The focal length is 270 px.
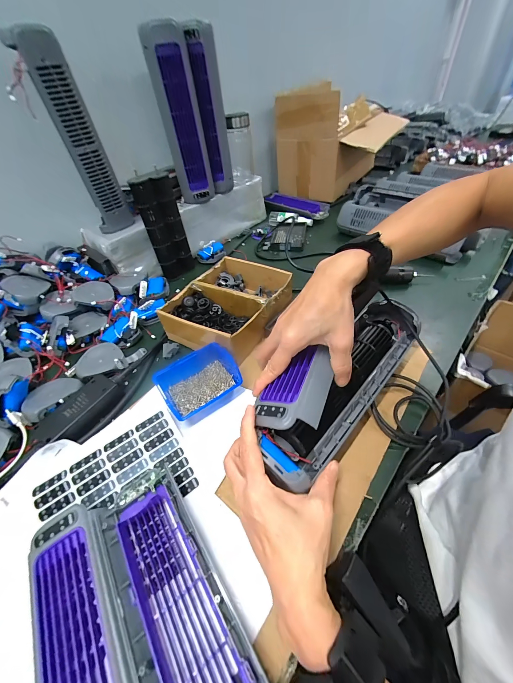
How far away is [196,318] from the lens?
0.491 meters

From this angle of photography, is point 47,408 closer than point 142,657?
No

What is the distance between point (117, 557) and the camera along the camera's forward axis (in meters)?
0.264

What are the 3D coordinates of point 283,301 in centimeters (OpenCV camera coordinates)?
(5.5, -8.1, 54.6)

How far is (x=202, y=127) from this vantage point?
603mm

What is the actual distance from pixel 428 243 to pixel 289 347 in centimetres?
19.8

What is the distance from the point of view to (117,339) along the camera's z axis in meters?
0.512

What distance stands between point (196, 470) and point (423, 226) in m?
0.382

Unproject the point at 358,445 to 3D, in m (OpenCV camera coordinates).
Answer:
(0.128, 0.131, 0.335)

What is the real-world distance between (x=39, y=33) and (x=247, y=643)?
81.4 cm

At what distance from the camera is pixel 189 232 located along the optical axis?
2.338 ft

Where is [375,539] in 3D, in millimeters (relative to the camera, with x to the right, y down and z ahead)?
(151, 252, 340)

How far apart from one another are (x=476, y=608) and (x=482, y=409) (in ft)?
1.226

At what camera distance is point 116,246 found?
1.921ft

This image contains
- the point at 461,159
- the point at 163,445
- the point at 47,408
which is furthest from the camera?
the point at 461,159

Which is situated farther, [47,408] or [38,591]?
[47,408]

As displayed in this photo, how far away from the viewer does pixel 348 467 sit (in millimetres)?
318

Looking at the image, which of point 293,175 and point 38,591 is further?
point 293,175

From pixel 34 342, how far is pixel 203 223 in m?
0.480

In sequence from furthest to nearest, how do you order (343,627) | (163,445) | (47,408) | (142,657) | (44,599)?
(47,408) → (163,445) → (44,599) → (142,657) → (343,627)

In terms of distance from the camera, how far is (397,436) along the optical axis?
13.18 inches

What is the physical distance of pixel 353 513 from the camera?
0.282 m

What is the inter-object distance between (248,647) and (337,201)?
1.046 m
